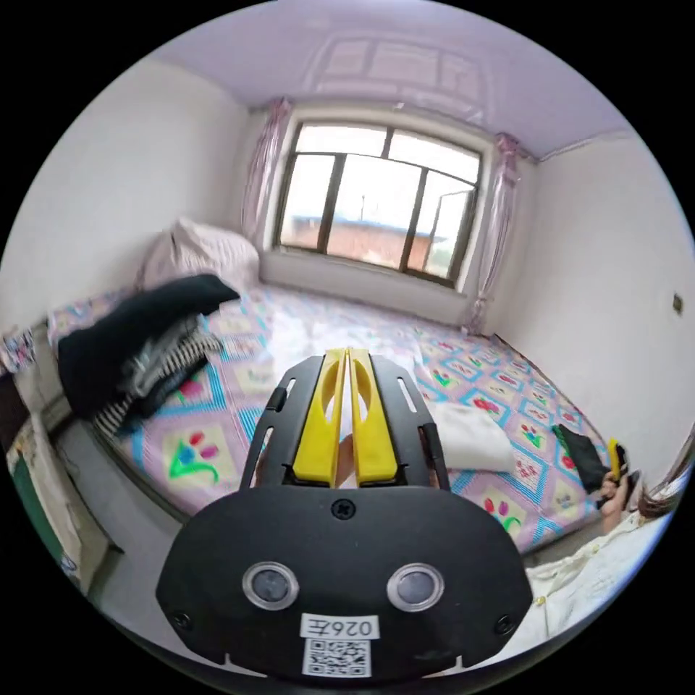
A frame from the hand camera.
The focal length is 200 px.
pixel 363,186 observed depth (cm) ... 192
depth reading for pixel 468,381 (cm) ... 112
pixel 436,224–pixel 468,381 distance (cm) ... 206
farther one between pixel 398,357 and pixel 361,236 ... pixel 361,236
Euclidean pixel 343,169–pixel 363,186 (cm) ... 32
